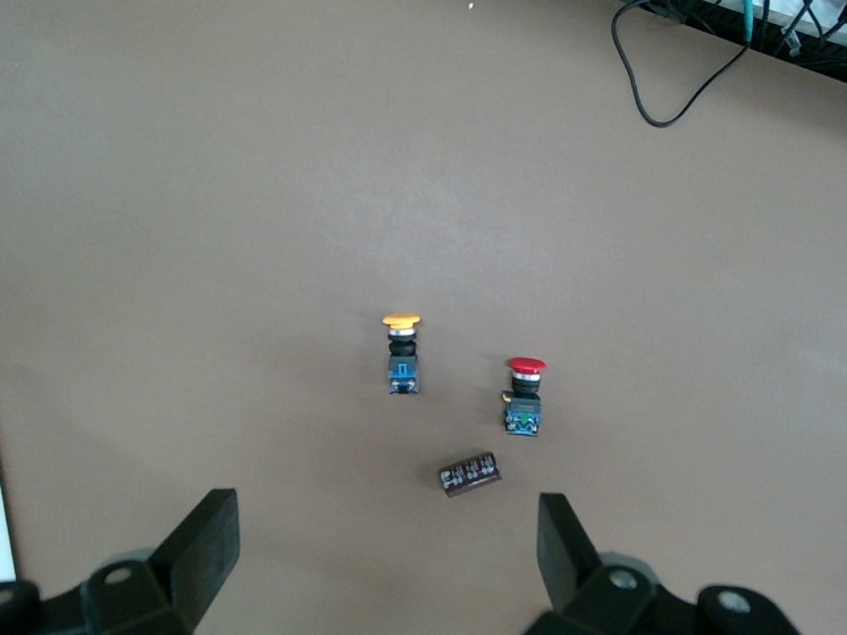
Operator: How far should you strafe to line up with the red-capped button at (x=523, y=394)? Report lengths in inches. No need to be exact. Write numbers in words.
Robot: right five inches
Operator: You're trying to reach the black cylinder. Move left or right?
Robot: right
Operator: gap between jaw tips and the yellow-capped button at (x=402, y=353)? Report lengths in inches. No need to be exact. Write numbers in words.
Robot: fourteen inches
